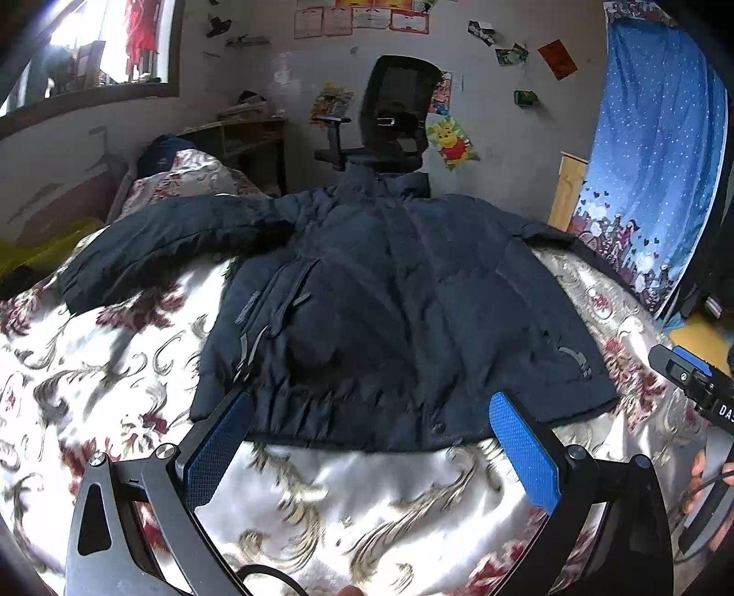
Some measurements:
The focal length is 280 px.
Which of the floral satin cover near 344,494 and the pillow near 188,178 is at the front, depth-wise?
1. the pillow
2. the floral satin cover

2. the floral satin cover

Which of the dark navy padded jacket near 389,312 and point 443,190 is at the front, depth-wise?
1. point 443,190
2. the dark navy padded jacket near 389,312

2. the dark navy padded jacket near 389,312

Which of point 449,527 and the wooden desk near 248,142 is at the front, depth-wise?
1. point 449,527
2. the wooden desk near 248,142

1. point 449,527

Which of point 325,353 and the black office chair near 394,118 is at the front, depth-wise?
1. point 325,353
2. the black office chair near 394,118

1. point 325,353

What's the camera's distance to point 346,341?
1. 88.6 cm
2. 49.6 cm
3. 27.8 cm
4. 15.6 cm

3. 27.8 cm

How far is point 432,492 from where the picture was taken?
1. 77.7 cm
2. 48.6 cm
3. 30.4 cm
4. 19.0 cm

4. 19.0 cm

